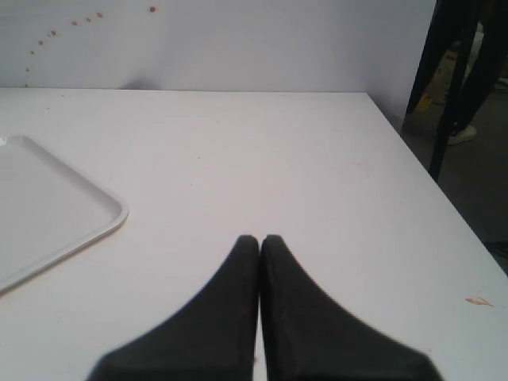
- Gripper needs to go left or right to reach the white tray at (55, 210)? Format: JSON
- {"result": "left"}
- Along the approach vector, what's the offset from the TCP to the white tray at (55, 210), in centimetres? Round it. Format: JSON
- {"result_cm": 28}
